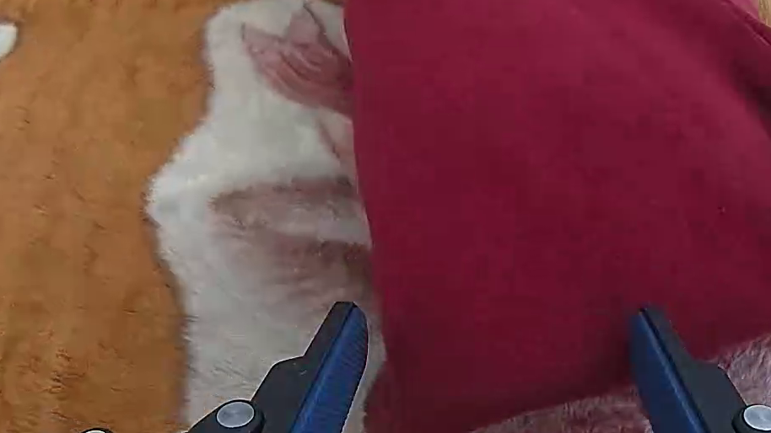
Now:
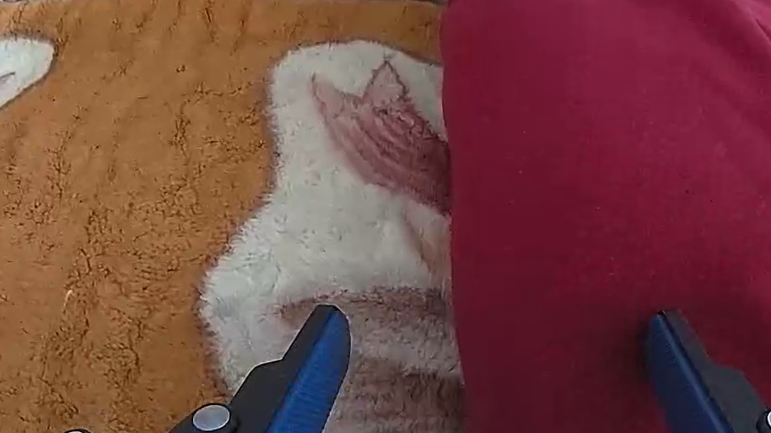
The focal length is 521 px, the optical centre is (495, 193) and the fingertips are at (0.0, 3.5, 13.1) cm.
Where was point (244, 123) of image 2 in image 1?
[184, 66]
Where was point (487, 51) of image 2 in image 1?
out of view
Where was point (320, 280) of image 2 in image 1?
[248, 176]
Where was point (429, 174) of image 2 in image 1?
[340, 89]
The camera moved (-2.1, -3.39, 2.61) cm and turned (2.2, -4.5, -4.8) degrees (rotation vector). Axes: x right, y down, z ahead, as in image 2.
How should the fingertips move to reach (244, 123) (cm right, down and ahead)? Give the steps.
Same point in image 1: (184, 66)
Lens distortion: too large to triangulate
Depth ~ 19.0 cm
Right of the camera ~ -10.1 cm
Down from the camera ~ -2.8 cm
From the fingertips = (right, down, depth) - fingertips = (-10.1, -2.8, 19.0) - (0.0, 3.5, 13.1) = (-10.1, -6.3, 5.9) cm
Between the fingers? no
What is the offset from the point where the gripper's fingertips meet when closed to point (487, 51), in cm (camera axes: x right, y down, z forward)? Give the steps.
Same point in image 1: out of view, so can't triangulate
Depth ~ 15.5 cm
Right of the camera = (x - centre x) * depth / focal length = (487 - 495) * 15.5 / 521 = -0.2 cm
Down from the camera = (y - centre y) * depth / focal length = (51 - 193) * 15.5 / 521 = -4.2 cm
From the fingertips = (right, down, depth) - fingertips = (-0.2, -4.2, 15.5) - (0.0, 3.5, 13.1) = (-0.2, -7.7, 2.4) cm
Between the fingers? no
